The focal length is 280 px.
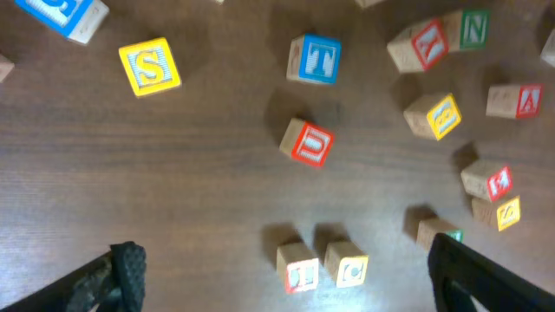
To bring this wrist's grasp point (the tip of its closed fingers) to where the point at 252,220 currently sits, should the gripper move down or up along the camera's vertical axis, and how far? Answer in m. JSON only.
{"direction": "down", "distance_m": 0.026}

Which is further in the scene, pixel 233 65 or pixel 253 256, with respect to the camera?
pixel 253 256

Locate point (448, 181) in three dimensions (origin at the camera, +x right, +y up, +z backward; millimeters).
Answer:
(193, -28, -315)

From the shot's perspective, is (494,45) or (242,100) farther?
(494,45)

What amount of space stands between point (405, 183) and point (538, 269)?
29.1 centimetres

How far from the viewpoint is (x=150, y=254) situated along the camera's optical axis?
0.794 feet

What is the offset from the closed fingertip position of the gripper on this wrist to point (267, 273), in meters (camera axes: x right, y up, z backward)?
(-0.009, -0.082, -0.184)

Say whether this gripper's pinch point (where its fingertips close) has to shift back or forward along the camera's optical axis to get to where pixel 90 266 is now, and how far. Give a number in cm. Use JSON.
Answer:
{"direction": "back", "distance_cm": 2.1}

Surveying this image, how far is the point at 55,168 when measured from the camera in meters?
0.206

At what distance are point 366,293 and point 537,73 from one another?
314 millimetres

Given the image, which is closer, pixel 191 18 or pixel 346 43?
pixel 191 18

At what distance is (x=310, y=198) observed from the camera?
0.892ft

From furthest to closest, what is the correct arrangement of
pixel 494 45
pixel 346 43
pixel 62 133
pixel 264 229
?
pixel 494 45
pixel 264 229
pixel 346 43
pixel 62 133

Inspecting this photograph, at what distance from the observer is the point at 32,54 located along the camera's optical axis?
0.187m

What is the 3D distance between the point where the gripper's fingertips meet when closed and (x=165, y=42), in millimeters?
154

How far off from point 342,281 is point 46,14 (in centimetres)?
30.1

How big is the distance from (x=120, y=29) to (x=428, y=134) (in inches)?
10.70

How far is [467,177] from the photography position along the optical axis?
0.311 m

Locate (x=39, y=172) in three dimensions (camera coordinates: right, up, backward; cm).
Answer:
(-17.5, -1.2, -20.4)

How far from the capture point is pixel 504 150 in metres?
0.327

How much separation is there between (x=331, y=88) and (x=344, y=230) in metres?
0.145

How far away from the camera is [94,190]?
8.56 inches

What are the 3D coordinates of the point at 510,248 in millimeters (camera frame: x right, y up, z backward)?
(311, -123, -373)

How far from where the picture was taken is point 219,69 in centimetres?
22.1

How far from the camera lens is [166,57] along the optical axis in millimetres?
182

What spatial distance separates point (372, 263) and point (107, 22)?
13.07 inches

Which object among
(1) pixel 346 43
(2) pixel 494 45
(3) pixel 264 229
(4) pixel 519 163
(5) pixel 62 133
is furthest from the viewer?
(4) pixel 519 163
